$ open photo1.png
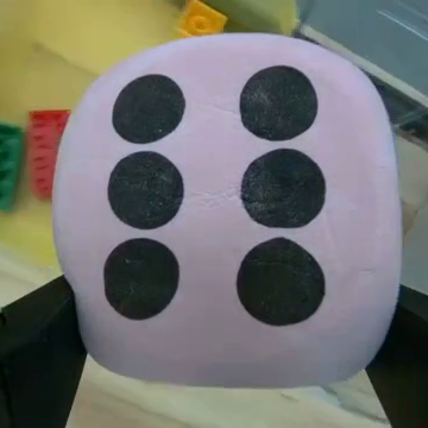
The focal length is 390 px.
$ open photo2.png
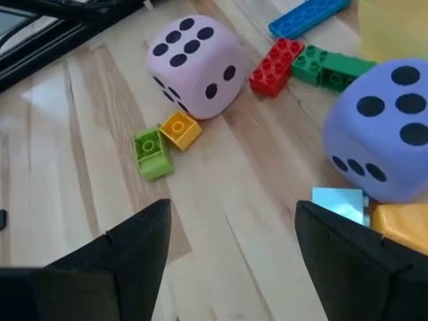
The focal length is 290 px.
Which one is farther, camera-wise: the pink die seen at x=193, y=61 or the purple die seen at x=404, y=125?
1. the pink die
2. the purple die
1.
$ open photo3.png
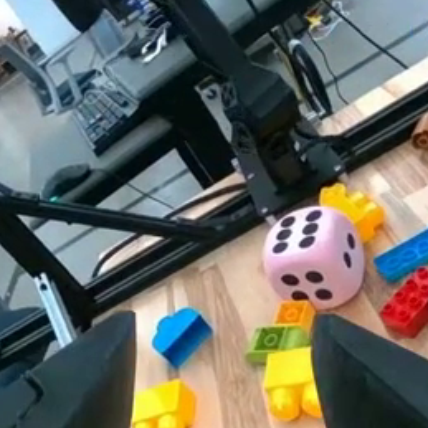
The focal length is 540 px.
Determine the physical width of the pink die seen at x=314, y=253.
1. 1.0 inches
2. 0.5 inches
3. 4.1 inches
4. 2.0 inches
3.
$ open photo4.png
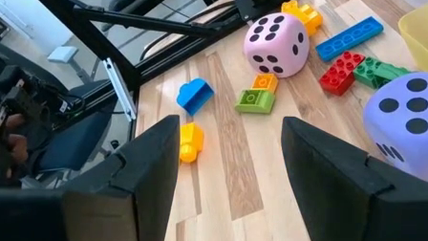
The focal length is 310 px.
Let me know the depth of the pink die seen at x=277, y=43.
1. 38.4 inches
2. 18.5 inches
2.
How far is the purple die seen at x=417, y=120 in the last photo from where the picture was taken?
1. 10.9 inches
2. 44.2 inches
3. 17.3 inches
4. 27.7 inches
1.
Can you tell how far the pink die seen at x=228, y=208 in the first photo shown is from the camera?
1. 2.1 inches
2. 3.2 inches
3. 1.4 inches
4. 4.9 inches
2.
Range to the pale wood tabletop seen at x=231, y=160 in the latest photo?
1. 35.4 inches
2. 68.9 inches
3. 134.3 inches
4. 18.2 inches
4.
